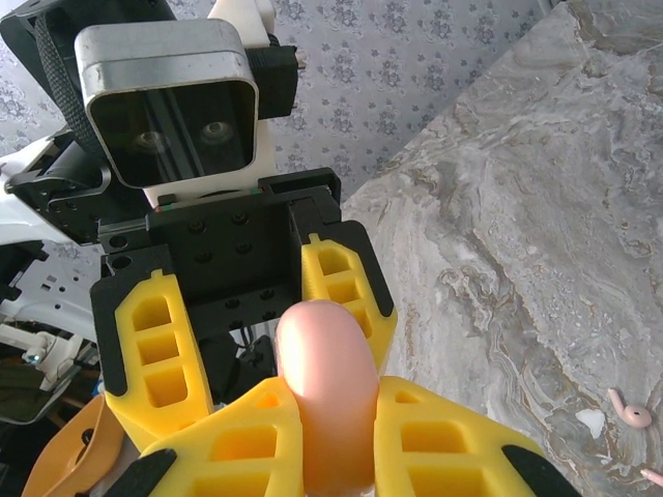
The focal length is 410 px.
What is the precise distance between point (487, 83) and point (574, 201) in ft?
1.070

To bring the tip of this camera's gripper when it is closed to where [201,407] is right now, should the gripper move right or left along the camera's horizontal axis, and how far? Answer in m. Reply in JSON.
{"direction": "left", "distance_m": 0.038}

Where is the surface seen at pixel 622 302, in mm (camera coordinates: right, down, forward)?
(249, 46, 344)

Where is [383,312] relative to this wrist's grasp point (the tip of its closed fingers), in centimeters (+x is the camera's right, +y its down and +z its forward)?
(1.6, -1.4, 4.4)

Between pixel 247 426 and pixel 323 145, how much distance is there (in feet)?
2.340

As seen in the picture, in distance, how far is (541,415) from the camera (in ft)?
1.103

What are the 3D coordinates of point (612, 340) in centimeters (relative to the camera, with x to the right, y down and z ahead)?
(23.3, 7.6, 33.3)

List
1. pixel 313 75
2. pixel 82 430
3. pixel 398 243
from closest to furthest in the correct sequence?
1. pixel 398 243
2. pixel 313 75
3. pixel 82 430

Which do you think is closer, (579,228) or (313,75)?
(579,228)

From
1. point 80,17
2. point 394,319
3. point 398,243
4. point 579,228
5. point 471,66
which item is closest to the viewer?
point 394,319

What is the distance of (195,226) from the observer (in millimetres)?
148

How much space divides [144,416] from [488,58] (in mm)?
820

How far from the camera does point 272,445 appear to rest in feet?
0.211

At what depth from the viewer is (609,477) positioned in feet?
0.937

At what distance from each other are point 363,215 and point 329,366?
2.011 ft

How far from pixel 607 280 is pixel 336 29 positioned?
541mm

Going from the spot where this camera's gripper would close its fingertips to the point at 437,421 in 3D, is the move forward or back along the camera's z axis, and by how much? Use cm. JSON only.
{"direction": "back", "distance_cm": 2.2}

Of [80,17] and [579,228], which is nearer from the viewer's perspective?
[80,17]

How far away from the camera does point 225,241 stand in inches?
6.14

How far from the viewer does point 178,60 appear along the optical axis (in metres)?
0.101

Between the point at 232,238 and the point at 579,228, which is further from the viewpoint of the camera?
the point at 579,228

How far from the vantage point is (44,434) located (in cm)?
261.7

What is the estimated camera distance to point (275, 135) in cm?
71.6

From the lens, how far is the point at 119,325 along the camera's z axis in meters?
0.120

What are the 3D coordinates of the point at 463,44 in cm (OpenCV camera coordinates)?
(23.3, -36.6, 71.7)

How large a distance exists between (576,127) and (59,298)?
0.641 m

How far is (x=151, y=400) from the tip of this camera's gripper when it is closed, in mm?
55
